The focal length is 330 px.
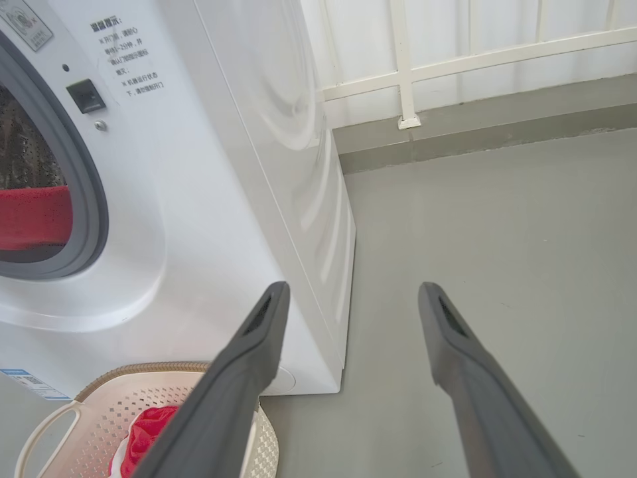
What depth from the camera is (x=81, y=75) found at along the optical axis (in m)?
0.258

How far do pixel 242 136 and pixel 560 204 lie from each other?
75.6cm

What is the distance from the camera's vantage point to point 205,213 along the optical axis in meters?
0.297

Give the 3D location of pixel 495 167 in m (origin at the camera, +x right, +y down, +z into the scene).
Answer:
(0.507, -0.206, 0.917)

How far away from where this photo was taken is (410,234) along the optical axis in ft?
2.563

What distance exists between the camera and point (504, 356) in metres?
0.476

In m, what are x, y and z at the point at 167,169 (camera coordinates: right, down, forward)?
(-0.121, -0.055, 0.276)

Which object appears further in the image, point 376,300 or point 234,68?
point 376,300

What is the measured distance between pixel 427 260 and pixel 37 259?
64.8cm

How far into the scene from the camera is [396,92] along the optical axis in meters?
1.192

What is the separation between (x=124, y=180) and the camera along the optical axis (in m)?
0.310

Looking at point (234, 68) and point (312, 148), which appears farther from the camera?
point (312, 148)

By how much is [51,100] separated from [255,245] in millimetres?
195

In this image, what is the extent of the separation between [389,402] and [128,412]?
0.408 metres

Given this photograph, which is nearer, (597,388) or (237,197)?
(237,197)

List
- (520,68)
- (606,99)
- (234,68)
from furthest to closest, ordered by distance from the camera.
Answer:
(520,68) → (606,99) → (234,68)

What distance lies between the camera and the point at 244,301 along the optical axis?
1.197ft

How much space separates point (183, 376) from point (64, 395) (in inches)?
12.83

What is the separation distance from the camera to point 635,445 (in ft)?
1.102

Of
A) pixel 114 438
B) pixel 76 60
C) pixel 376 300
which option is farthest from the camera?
pixel 376 300

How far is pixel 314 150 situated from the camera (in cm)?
53.4

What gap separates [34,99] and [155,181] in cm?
10.9

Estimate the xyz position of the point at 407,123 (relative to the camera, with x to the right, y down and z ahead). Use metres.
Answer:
(0.307, -0.399, 1.138)
